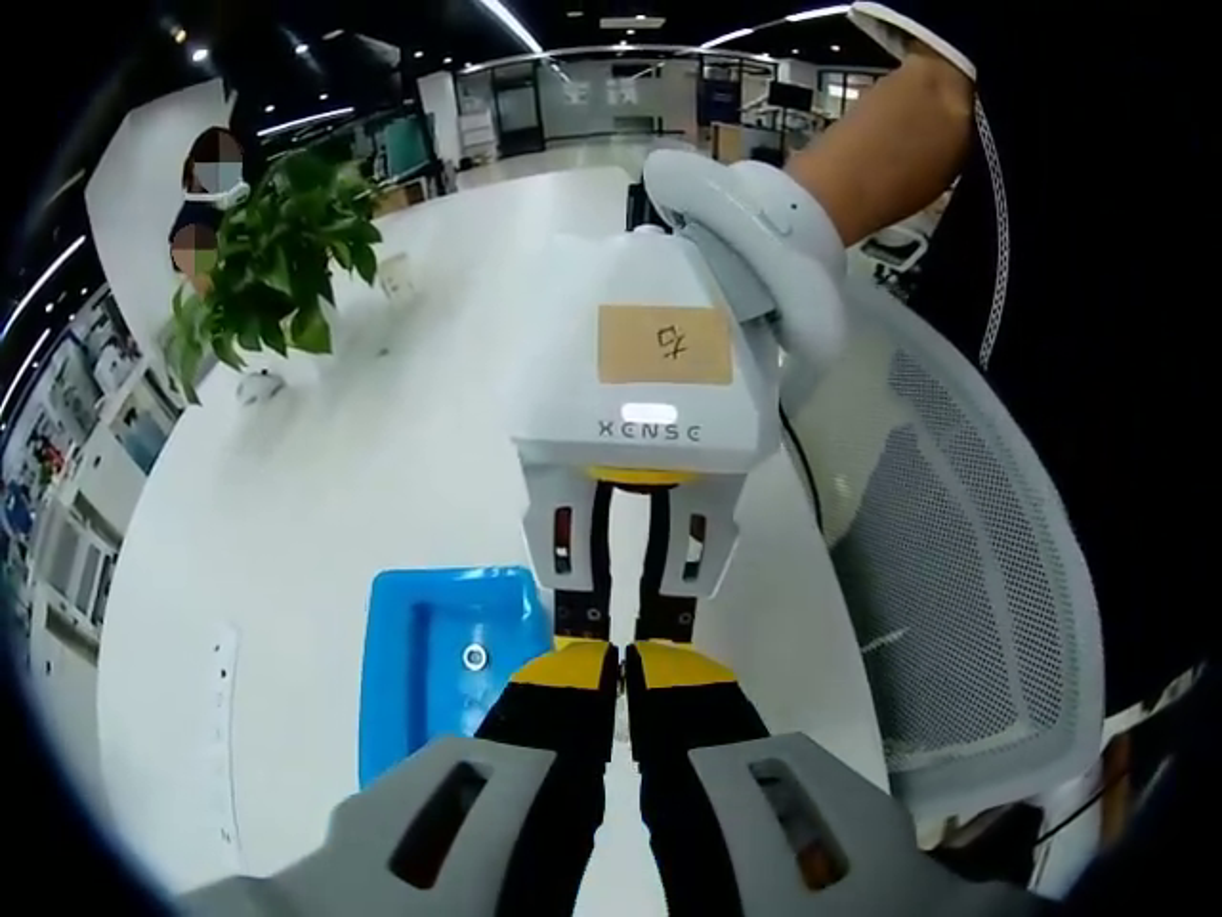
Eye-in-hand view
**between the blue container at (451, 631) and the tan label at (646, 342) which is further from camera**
the blue container

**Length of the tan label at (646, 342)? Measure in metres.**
It's about 0.026 m long.

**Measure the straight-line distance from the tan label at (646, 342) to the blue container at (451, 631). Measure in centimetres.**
27.5 cm

